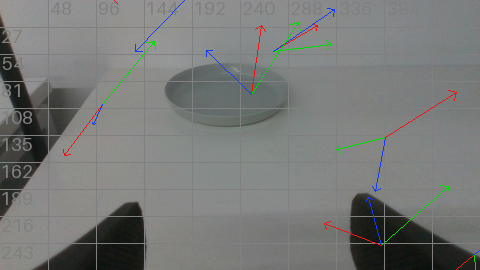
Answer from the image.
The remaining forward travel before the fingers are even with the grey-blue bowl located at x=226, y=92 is 417 millimetres.
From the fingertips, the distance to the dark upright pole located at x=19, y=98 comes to 358 millimetres.
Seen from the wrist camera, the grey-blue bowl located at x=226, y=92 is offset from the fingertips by 23 millimetres to the left.
